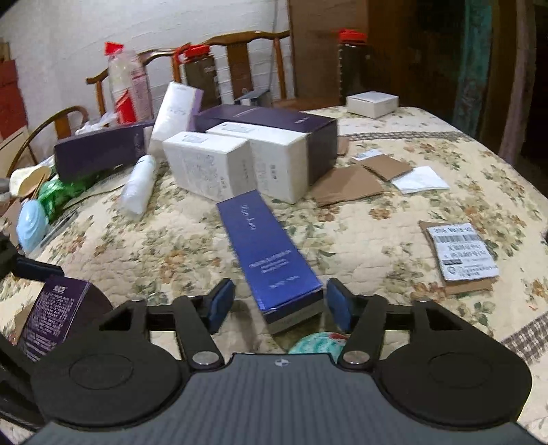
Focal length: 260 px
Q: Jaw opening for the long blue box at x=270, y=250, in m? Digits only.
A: 0.030
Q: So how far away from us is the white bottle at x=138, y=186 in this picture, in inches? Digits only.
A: 9.8
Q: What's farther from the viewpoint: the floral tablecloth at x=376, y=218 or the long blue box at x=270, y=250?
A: floral tablecloth
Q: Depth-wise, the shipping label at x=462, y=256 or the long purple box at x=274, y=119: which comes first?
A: shipping label
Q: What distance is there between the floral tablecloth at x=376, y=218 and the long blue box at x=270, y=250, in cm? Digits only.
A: 12.0
